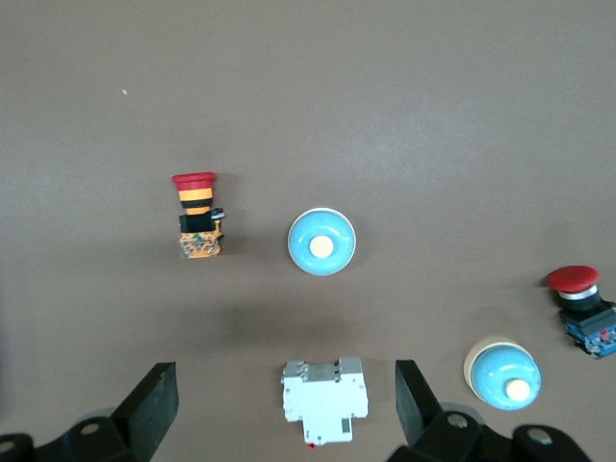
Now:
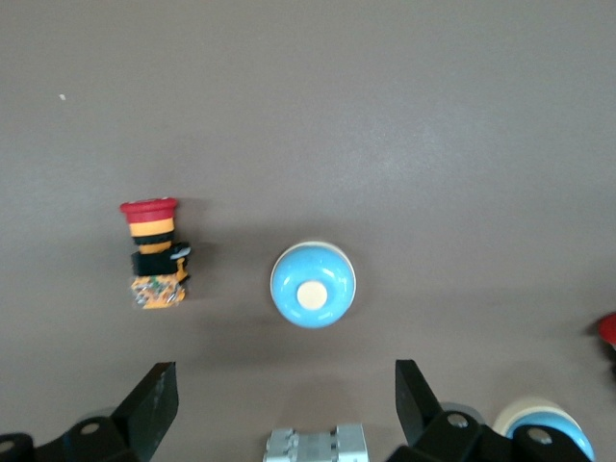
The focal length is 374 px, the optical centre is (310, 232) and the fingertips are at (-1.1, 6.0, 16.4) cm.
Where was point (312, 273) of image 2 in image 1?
[321, 231]
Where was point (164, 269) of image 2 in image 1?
[205, 226]
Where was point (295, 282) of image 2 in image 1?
[308, 237]
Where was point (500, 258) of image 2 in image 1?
[471, 223]
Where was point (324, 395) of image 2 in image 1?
[329, 332]
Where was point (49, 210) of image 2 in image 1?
[112, 182]
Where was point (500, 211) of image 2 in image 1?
[472, 185]
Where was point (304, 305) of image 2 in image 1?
[315, 256]
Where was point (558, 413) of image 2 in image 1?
[516, 347]
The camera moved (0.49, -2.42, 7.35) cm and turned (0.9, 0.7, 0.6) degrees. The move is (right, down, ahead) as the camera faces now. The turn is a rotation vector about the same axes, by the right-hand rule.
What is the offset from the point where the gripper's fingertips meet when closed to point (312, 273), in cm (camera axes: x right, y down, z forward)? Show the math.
In image 1: (321, 231)
Lens distortion: small
With the camera's turn undone = (321, 231) rotated by (-0.9, -0.7, -0.6) degrees = (316, 237)
Disparity in y = 237 − 273 = -36 px
Pixels from centre = 237 − 232 = 5 px
Depth = (focal length × move down − pixels from centre × move ahead) ÷ disparity = (374 × (-2.42) − 5 × 7.35) ÷ (-36) = (-905.08 − 36.75) ÷ (-36) = -941.83 ÷ (-36) = 26.2 cm
Right of the camera = (x − centre x) × depth ÷ focal length = (312 − 310) × 26.2 ÷ 374 = 0.1 cm
Down from the camera = (y − centre y) × depth ÷ focal length = (273 − 232) × 26.2 ÷ 374 = 2.9 cm
Offset = (right, down, depth) − fingertips = (0.1, 2.9, 26.2) − (-1.1, 6.0, 16.4) = (1.2, -3.1, 9.8) cm
Between the fingers? no
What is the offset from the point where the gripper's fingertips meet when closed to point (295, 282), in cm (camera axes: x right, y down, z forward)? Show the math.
In image 1: (308, 237)
Lens distortion: small
With the camera's turn undone = (308, 237) rotated by (-0.9, -0.7, -0.6) degrees = (304, 243)
Disparity in y = 243 − 282 = -39 px
Pixels from centre = 243 − 232 = 11 px
Depth = (focal length × move down − pixels from centre × move ahead) ÷ disparity = (374 × (-2.42) − 11 × 7.35) ÷ (-39) = (-905.08 − 80.85) ÷ (-39) = -985.93 ÷ (-39) = 25.3 cm
Right of the camera = (x − centre x) × depth ÷ focal length = (295 − 310) × 25.3 ÷ 374 = -1.0 cm
Down from the camera = (y − centre y) × depth ÷ focal length = (282 − 232) × 25.3 ÷ 374 = 3.4 cm
Offset = (right, down, depth) − fingertips = (-1.0, 3.4, 25.3) − (-1.1, 6.0, 16.4) = (0.1, -2.6, 8.9) cm
Between the fingers? no
